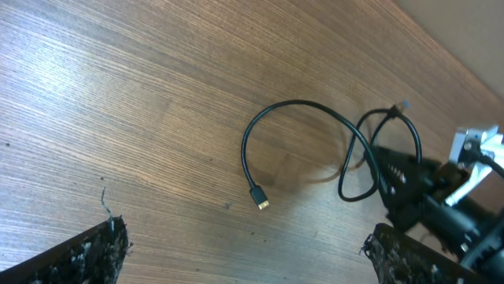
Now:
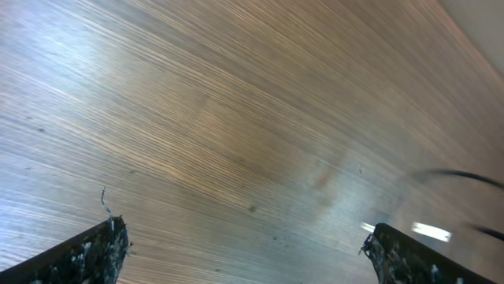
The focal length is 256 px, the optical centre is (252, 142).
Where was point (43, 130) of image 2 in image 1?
[9, 144]
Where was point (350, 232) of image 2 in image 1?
[329, 222]
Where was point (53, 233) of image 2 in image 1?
[26, 245]
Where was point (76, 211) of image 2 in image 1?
[49, 222]
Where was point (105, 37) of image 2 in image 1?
[64, 52]
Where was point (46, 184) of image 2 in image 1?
[16, 197]
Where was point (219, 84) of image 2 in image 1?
[180, 88]
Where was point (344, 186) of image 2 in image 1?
[317, 177]
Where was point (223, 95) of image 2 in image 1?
[185, 98]
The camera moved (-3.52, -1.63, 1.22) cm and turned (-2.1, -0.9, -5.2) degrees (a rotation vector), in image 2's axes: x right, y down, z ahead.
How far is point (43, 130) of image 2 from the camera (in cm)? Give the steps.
In image 1: (9, 144)
Lens distortion: small
With the camera's turn undone = (9, 144) rotated by (2.1, 0.9, 5.2) degrees = (17, 113)
Disparity in x = 17 - 43 = -26 px
Pixels from centre = 17 - 252 = -235 px
Depth = (focal length · move right - pixels from centre · move ahead) / disparity = (256 · (-3.52) - (-235) · 1.22) / (-26) = (-901.12 - (-286.7)) / (-26) = -614.42 / (-26) = 23.6 cm
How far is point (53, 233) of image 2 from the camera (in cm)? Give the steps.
In image 1: (26, 245)
Lens distortion: small
With the camera's turn undone = (26, 245) rotated by (2.1, 0.9, 5.2) degrees = (28, 213)
Disparity in x = 28 - 53 = -25 px
Pixels from centre = 28 - 252 = -224 px
Depth = (focal length · move right - pixels from centre · move ahead) / disparity = (256 · (-3.52) - (-224) · 1.22) / (-25) = (-901.12 - (-273.28)) / (-25) = -627.84 / (-25) = 25.1 cm
